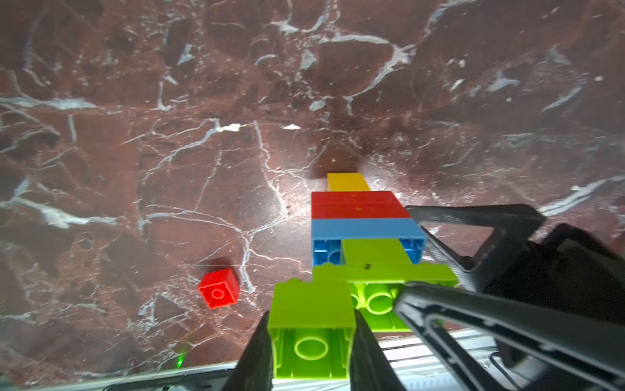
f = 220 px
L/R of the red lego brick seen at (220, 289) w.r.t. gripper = left
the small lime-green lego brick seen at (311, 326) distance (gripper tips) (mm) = 19
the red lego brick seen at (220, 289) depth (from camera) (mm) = 237
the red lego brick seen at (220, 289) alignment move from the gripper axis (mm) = left: 100 and down: 104
